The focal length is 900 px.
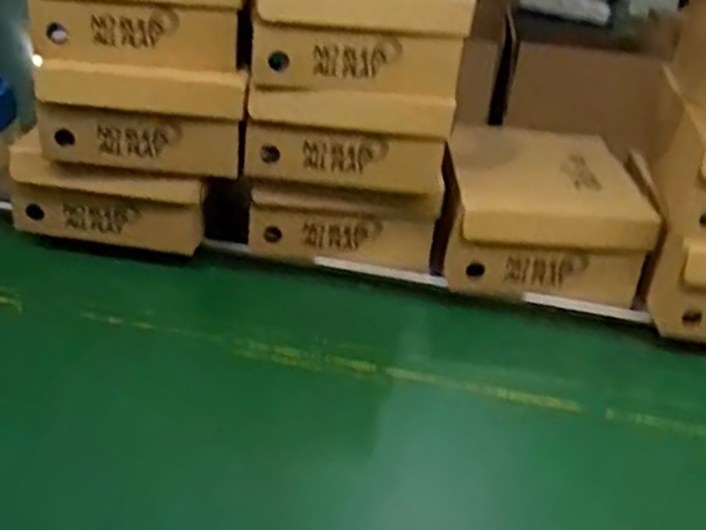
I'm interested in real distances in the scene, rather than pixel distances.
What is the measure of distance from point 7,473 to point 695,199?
0.77m

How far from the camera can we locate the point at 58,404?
842 mm

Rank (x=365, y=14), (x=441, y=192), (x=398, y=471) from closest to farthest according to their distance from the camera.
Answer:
(x=398, y=471), (x=365, y=14), (x=441, y=192)

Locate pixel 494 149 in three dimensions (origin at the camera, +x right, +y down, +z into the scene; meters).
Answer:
(0.204, -0.167, 1.292)

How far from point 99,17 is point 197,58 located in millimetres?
117

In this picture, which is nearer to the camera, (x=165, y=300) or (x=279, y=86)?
(x=279, y=86)

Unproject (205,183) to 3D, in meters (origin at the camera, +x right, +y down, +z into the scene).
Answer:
(-0.181, -0.100, 1.101)

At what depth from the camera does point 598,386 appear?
1011 millimetres

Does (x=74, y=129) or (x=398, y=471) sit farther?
(x=74, y=129)

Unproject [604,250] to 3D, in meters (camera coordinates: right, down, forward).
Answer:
(0.307, -0.018, 1.099)

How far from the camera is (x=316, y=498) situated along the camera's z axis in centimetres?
83.1

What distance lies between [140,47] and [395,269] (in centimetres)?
41.8

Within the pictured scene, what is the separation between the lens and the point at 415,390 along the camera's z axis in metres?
0.97

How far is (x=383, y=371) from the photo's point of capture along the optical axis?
39.23 inches

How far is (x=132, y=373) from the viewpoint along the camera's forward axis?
910 millimetres

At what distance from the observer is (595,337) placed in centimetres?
111.4

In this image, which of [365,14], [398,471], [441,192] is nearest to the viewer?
[398,471]

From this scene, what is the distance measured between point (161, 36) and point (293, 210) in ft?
0.85

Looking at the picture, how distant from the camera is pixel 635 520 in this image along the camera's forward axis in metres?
0.86

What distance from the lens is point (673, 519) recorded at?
33.76 inches

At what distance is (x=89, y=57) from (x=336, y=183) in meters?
0.32

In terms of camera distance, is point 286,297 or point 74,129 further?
point 286,297

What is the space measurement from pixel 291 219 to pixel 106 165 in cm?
23.3
